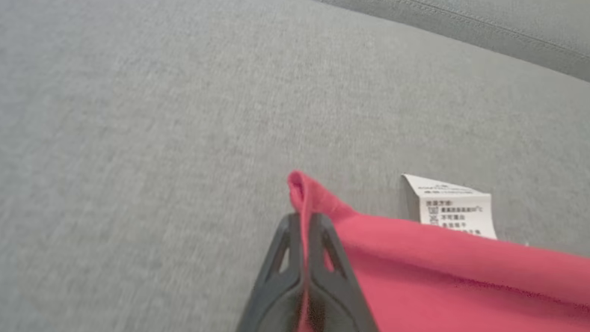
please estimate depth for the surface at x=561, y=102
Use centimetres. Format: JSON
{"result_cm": 25.3}

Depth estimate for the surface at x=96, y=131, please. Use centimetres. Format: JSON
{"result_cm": 14.9}

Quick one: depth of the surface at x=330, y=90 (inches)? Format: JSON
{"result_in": 7.8}

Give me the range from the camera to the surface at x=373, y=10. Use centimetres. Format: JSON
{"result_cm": 44.1}

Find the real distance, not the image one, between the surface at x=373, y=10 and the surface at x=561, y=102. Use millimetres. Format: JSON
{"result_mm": 253}

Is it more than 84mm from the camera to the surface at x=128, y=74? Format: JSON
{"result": true}

